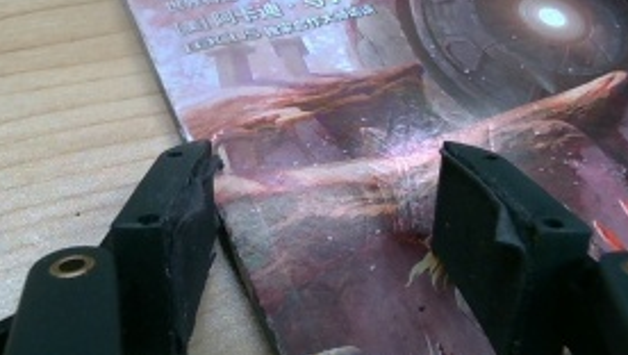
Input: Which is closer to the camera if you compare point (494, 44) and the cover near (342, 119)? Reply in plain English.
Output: The cover near (342, 119) is closest.
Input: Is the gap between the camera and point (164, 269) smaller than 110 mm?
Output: Yep
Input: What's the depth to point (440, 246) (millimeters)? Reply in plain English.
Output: Looks like 98 mm.
